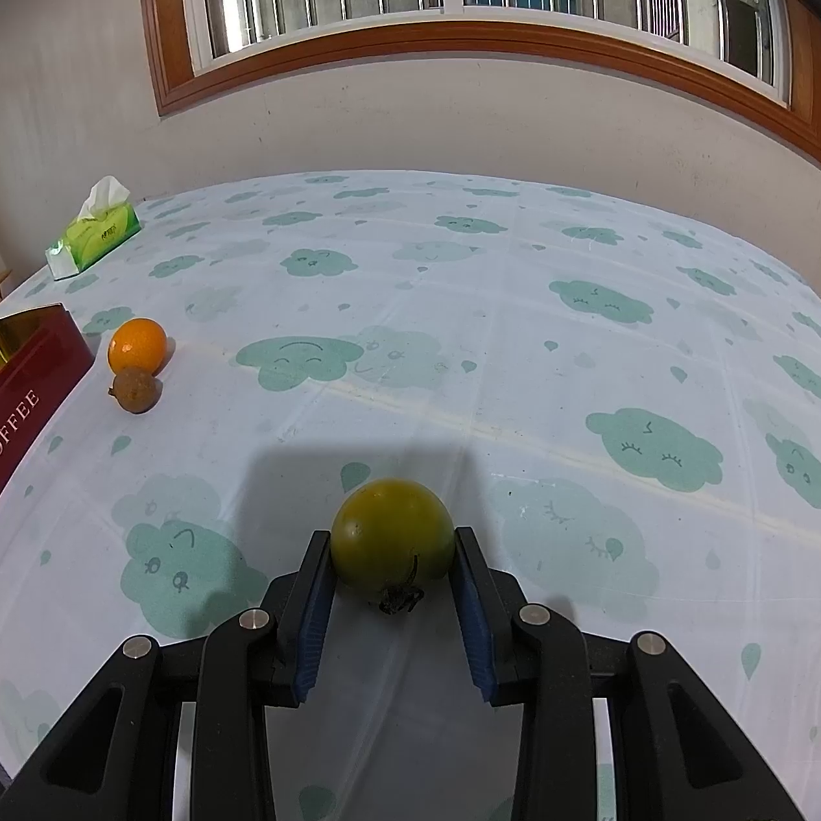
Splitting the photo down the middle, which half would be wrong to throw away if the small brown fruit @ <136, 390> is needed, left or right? left
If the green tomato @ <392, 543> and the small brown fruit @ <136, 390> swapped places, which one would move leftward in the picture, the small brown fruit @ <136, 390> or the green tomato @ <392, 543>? the green tomato
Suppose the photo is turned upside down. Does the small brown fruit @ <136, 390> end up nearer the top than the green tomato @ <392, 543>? no
